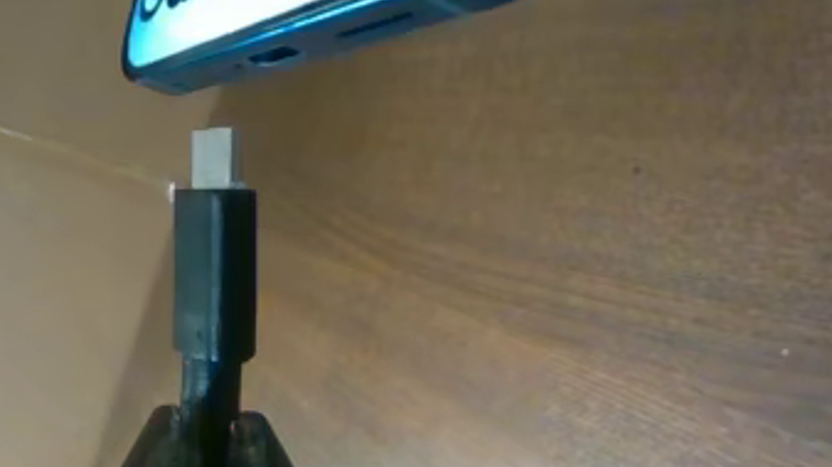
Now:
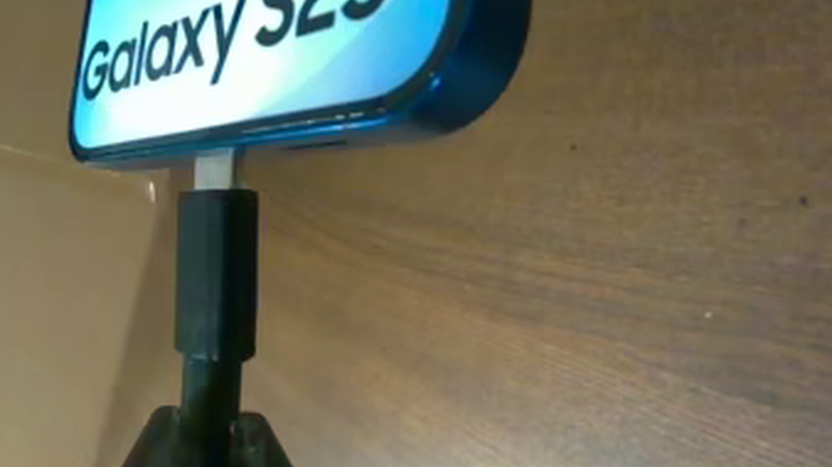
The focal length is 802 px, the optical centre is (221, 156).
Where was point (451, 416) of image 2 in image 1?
[488, 441]
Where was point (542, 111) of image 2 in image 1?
[603, 131]
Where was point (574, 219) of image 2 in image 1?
[635, 244]
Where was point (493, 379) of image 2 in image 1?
[536, 406]
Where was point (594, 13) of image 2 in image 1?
[665, 33]
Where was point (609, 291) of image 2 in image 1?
[671, 321]
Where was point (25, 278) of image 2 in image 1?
[37, 272]
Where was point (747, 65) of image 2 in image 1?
out of view
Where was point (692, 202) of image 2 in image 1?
[770, 233]
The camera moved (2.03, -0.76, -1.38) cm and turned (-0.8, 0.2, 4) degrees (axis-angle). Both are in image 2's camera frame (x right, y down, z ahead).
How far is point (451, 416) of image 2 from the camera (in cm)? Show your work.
Match in image 1: (488, 441)
Lens distortion: small
With the camera's turn undone = (488, 441) rotated by (0.8, -0.2, -4) degrees = (502, 409)
Parallax in x = 502 − 451 = 51 px
Pixels from centre = 502 − 221 = 281 px
Depth = (focal length × move right − pixels from centre × move ahead) / parallax = (802 × 2.03 − 281 × (-1.38)) / 51 = (1628.06 − (-387.78)) / 51 = 2015.84 / 51 = 39.5 cm
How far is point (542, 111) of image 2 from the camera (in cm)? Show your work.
Match in image 1: (603, 131)
Lens distortion: small
With the camera's turn undone = (603, 131) rotated by (0.8, -0.2, -4) degrees = (597, 93)
Parallax in x = 597 − 542 = 55 px
Pixels from centre = 597 − 221 = 376 px
Depth = (focal length × move right − pixels from centre × move ahead) / parallax = (802 × 2.03 − 376 × (-1.38)) / 55 = (1628.06 − (-518.88)) / 55 = 2146.94 / 55 = 39.0 cm
